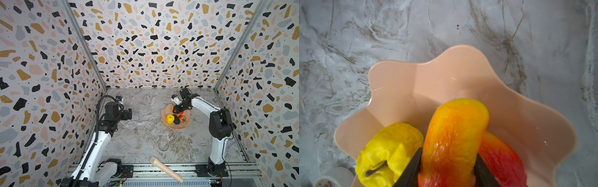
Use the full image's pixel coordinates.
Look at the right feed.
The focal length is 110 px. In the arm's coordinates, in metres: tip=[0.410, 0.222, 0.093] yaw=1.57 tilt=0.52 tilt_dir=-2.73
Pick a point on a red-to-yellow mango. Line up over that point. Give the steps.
Red-to-yellow mango: at (454, 132)
Spot straight below the gripper: (445, 151)
Offset right in the image ≈ 0.011 m
Offset up in the image ≈ 0.024 m
Image right, in the arm's axes = (cos(yaw), sin(yaw)) = (cos(1.57), sin(1.57)) = (0.001, 1.000)
Image up, in the arm's axes = (-sin(yaw), cos(yaw)) = (-1.000, 0.001)
Move = offset right · image right + offset up · image up = 0.011 · (0.001, 1.000) + 0.024 · (-1.000, 0.001) = (-0.024, 0.011) m
Goal = tip + move = (0.410, 0.222) + (-0.024, 0.011) = (0.386, 0.233) m
Length of the move = √((-0.024)² + 0.011²) = 0.026 m
Lined up before moving (within 0.02 m)? 0.026 ≥ 0.02, so no
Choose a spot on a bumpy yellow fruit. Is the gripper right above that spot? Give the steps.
Bumpy yellow fruit: at (389, 148)
Spot straight below the gripper: (445, 151)
Offset right in the image ≈ -0.055 m
Offset up in the image ≈ -0.002 m
Image right, in the arm's axes = (cos(yaw), sin(yaw)) = (cos(1.57), sin(1.57)) = (0.001, 1.000)
Image up, in the arm's axes = (-sin(yaw), cos(yaw)) = (-1.000, 0.001)
Move = offset right · image right + offset up · image up = -0.055 · (0.001, 1.000) + (-0.002) · (-1.000, 0.001) = (0.002, -0.055) m
Goal = tip + move = (0.410, 0.222) + (0.002, -0.055) = (0.412, 0.167) m
Length of the move = √(0.002² + (-0.055)²) = 0.055 m
Lined up (within 0.02 m)? 0.055 ≥ 0.02, so no
